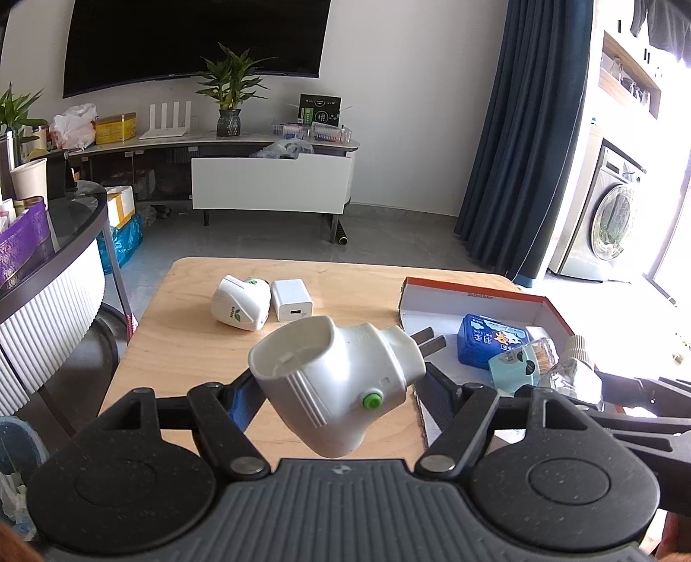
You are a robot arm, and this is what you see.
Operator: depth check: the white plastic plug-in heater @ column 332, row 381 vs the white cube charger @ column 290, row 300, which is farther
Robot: white cube charger
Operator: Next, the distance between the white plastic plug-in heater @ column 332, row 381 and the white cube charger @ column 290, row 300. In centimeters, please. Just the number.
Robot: 25.5
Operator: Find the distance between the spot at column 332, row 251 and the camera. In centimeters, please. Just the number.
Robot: 132.3
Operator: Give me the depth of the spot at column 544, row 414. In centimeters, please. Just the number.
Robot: 7.1
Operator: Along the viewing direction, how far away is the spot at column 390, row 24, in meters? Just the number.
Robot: 1.085
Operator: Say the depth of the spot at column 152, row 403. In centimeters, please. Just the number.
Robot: 7.9
